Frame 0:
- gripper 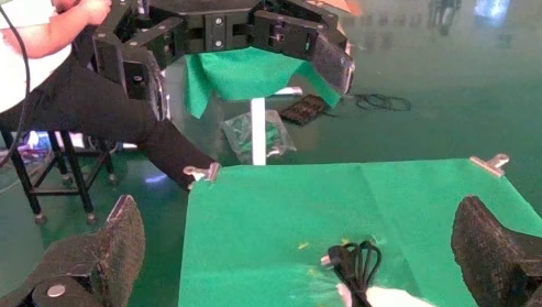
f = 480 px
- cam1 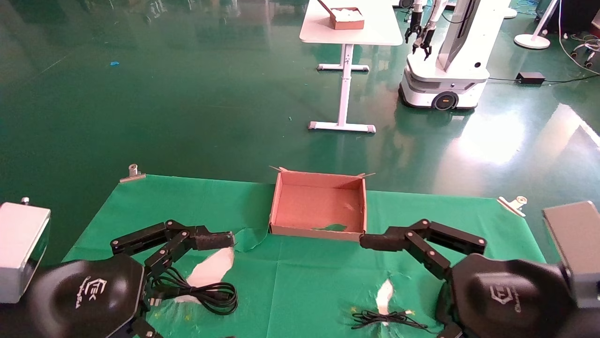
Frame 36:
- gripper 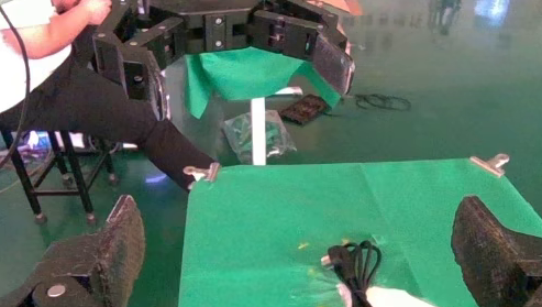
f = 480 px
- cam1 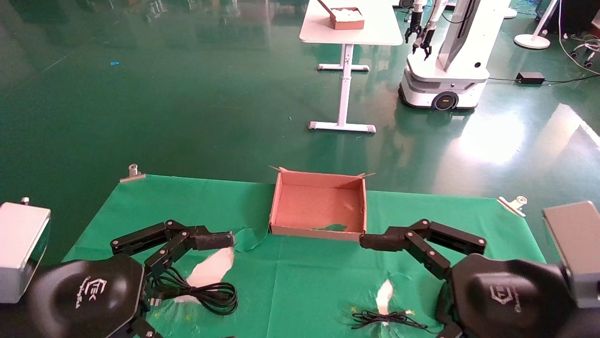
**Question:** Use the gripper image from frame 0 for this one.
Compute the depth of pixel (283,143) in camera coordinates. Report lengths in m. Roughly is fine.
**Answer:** roughly 2.4 m

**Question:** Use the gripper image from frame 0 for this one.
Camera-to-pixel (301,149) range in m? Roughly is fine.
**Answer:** roughly 2.3 m

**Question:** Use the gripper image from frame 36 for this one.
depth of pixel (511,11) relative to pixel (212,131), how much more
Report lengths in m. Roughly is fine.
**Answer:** roughly 1.4 m

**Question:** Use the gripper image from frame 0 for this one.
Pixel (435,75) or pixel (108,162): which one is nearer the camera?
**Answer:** pixel (108,162)

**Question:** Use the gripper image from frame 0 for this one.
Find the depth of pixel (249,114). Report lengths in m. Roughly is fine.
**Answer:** roughly 2.7 m

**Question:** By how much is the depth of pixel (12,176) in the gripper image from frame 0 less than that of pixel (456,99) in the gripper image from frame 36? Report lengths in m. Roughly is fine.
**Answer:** 0.6 m

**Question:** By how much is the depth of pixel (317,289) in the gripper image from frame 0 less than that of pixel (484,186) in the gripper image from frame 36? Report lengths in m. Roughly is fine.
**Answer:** 0.2 m

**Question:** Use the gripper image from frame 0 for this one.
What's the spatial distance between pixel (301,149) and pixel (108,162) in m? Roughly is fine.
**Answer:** roughly 0.9 m

